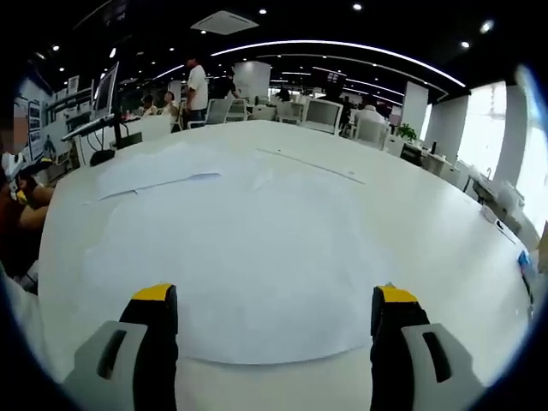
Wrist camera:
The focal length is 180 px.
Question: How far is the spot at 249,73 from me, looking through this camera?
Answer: 457.8 cm

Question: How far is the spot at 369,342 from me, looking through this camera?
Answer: 9.7 cm

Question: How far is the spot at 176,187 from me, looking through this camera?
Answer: 26.2 cm

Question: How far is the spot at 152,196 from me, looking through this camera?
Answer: 23.5 cm

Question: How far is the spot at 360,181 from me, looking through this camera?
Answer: 35.6 cm

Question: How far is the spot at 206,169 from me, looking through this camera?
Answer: 33.1 cm

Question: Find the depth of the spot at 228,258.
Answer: 16.3 cm

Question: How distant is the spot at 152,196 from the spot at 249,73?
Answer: 615.5 cm

